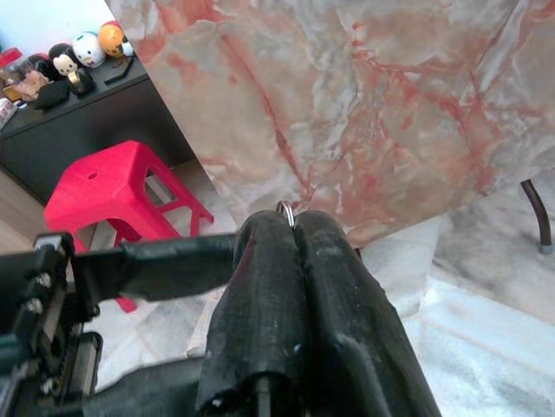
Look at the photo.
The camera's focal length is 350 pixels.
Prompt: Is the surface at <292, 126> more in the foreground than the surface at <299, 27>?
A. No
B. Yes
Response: A.

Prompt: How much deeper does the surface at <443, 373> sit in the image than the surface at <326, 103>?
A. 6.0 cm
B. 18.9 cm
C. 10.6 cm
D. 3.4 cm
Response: B.

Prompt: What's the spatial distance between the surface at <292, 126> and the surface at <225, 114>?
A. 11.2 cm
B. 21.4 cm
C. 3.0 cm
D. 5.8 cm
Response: A.

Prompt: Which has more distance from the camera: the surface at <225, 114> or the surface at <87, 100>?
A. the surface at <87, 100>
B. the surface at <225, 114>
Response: A.

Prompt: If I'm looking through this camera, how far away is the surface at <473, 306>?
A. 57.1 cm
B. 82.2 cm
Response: B.

